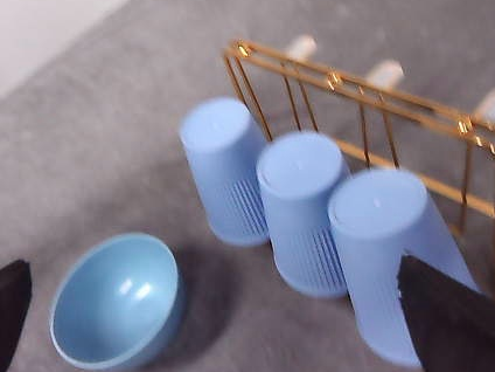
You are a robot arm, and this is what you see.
Question: Turning the picture 90 degrees anticlockwise into portrait, which half would hold the bowl at pixel (118, 300), the bottom or top?
Answer: Bottom

Question: Would turning the camera to the left make the rack at pixel (382, 103) drift toward the edge of the frame?
Answer: Yes

